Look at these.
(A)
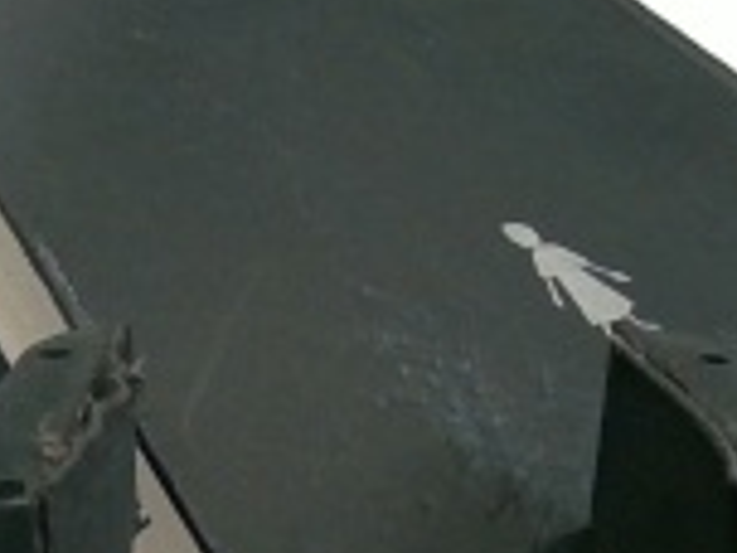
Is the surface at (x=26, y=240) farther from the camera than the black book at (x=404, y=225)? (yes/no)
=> no
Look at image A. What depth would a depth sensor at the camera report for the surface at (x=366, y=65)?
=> It's 229 mm away.
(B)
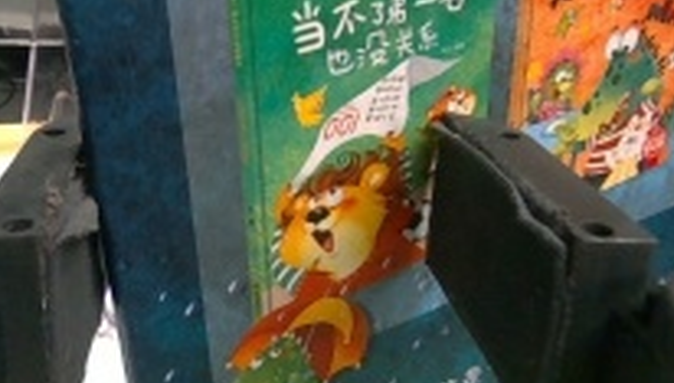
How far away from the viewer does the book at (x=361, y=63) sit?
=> The depth is 93 mm.
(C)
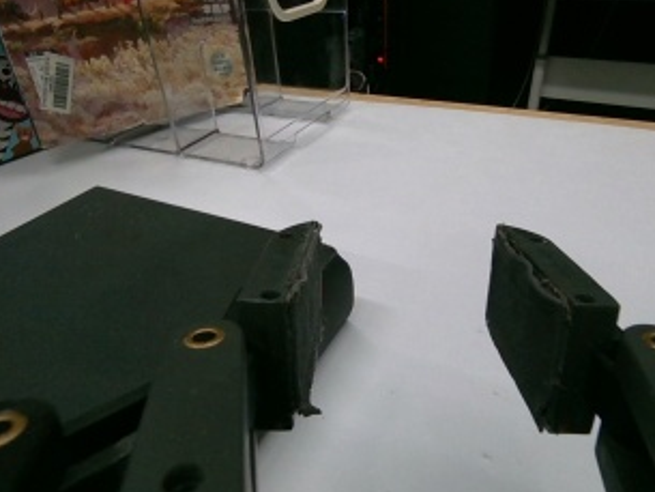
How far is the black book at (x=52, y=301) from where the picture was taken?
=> Approximately 182 mm.
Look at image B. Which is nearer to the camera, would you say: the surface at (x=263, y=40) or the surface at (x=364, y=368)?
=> It looks like the surface at (x=263, y=40) is nearer.
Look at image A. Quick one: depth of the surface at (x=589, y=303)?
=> About 184 mm from the camera.
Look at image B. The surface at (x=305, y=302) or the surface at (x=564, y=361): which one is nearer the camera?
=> The surface at (x=564, y=361), by the look of it.
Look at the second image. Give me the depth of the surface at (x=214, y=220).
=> 90 mm or so.
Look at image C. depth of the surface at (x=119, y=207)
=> That's 237 mm.
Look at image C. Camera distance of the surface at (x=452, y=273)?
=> It's 229 mm away.
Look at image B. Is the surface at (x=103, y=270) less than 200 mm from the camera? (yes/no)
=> yes
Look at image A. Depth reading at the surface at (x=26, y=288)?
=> About 162 mm from the camera.
